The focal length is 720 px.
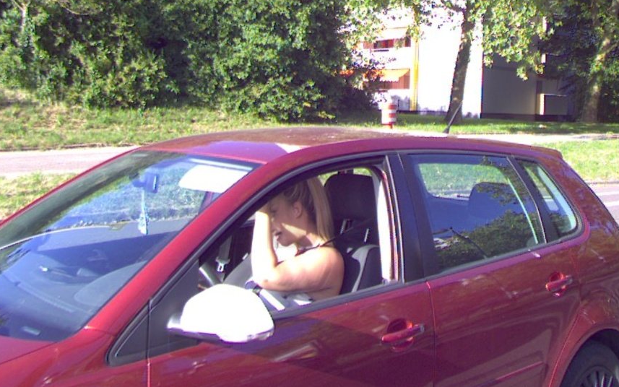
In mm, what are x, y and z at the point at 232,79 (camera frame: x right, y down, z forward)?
(-2357, -3369, 21788)

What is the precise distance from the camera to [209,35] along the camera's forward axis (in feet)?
72.8

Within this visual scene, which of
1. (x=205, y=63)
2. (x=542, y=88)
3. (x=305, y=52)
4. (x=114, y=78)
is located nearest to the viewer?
(x=114, y=78)

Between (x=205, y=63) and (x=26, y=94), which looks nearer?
(x=26, y=94)

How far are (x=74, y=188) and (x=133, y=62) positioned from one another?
59.0ft

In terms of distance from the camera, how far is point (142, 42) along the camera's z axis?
68.3 feet

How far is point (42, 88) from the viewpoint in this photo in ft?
62.3

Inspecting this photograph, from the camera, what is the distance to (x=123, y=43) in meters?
20.6

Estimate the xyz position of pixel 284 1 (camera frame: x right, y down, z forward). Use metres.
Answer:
(-0.77, -5.75, 21.96)

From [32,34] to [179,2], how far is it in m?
4.49

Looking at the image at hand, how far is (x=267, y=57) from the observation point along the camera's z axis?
22.0 m

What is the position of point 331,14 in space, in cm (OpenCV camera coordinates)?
(72, -570, 2331)

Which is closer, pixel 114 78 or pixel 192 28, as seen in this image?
pixel 114 78

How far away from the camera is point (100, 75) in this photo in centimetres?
2015

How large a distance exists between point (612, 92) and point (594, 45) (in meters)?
4.73

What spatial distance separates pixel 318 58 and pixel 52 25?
827 cm

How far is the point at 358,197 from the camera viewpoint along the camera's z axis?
3974 mm

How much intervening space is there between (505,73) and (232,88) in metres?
28.6

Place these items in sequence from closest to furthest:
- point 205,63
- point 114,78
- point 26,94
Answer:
point 26,94
point 114,78
point 205,63

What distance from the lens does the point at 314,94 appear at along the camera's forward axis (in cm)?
2258

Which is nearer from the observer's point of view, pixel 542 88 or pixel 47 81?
pixel 47 81

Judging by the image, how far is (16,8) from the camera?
63.1 ft

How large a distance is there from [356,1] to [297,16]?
7.56ft
